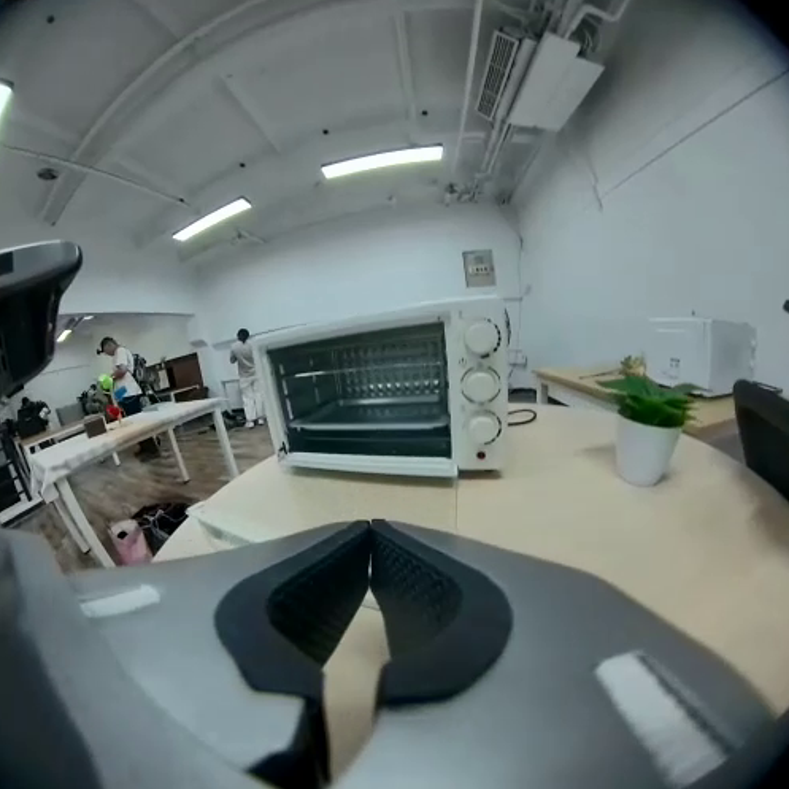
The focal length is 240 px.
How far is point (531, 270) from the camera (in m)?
2.797
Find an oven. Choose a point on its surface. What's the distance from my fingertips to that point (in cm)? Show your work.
Where the fingertips would meet: at (355, 511), depth: about 10.7 cm
Oven: at (384, 392), depth: about 63.1 cm
Ahead = object depth - fingertip depth = 63.1 - 10.7 = 52.4 cm
Right of the fingertips: about 4.6 cm
Down from the fingertips: about -7.1 cm
Distance = sqrt(ahead^2 + right^2 + down^2) = sqrt(52.4^2 + 4.6^2 + (-7.1)^2) = 53.1 cm
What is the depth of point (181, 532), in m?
0.308
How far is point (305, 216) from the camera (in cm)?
317.3
